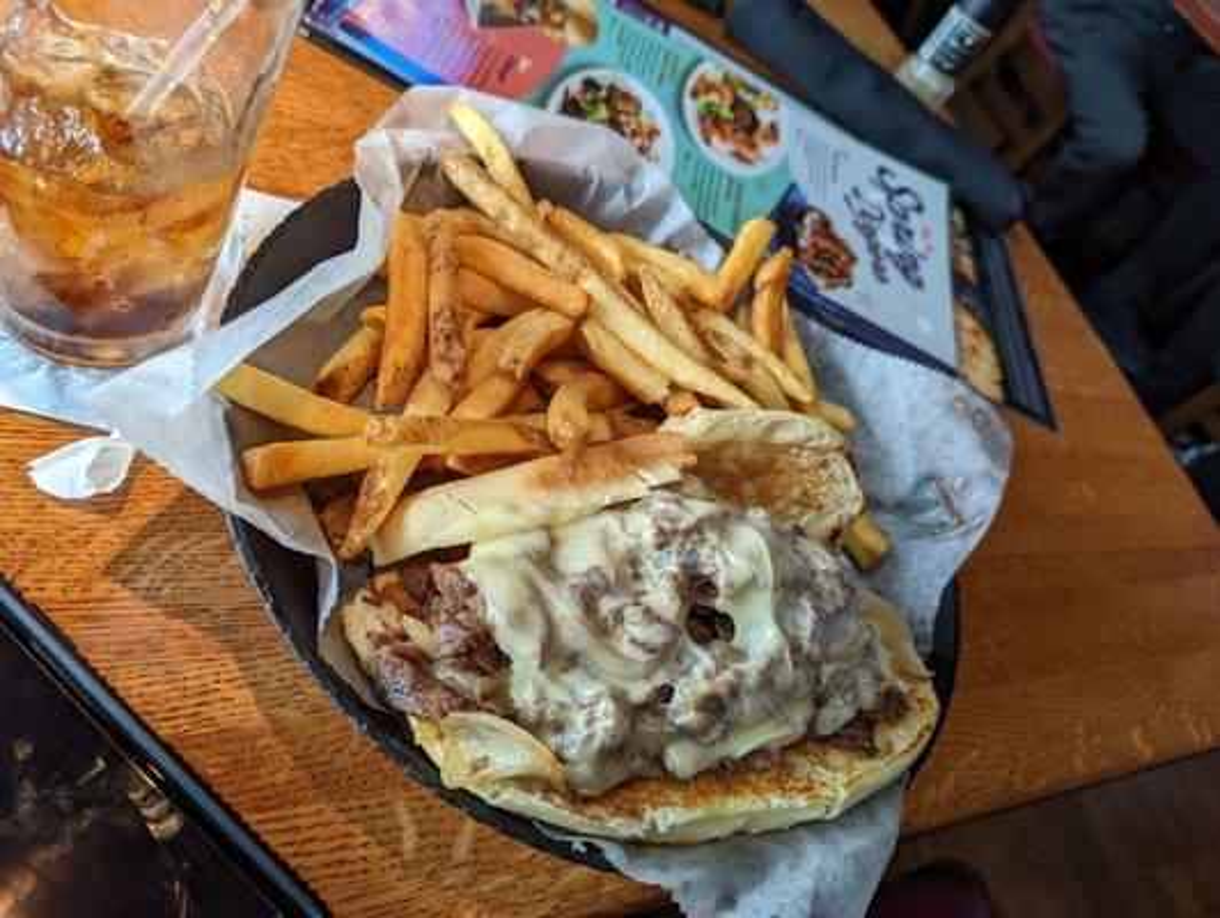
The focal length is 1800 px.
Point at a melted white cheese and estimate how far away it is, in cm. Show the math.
Position in the image: (647, 652)
Opposite edges: (491, 625), (872, 652)
Size in the image = √((872 − 491)² + (652 − 625)²) = 382 px
Real size ≈ 11.6 cm
Depth = focal length × real size ÷ size in the image = 1800 × 11.6 ÷ 382 = 54.7 cm
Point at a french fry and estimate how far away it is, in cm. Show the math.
Position in the image: (404, 313)
Opposite edges: (395, 407), (413, 214)
Size in the image = √((413 − 395)² + (407 − 214)²) = 194 px
Real size ≈ 6.3 cm
Depth = focal length × real size ÷ size in the image = 1800 × 6.3 ÷ 194 = 58.5 cm
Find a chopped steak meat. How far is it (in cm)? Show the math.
Position in the image: (448, 643)
Opposite edges: (413, 565), (452, 710)
Size in the image = √((452 − 413)² + (710 − 565)²) = 150 px
Real size ≈ 4.5 cm
Depth = focal length × real size ÷ size in the image = 1800 × 4.5 ÷ 150 = 54.0 cm
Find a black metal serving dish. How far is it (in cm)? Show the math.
Position in the image: (301, 572)
Opposite edges: (225, 310), (611, 868)
Size in the image = √((611 − 225)² + (868 − 310)²) = 678 px
Real size ≈ 22.4 cm
Depth = focal length × real size ÷ size in the image = 1800 × 22.4 ÷ 678 = 59.5 cm
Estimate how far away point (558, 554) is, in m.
0.552
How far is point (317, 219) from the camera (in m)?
0.635
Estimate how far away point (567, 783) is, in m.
0.532
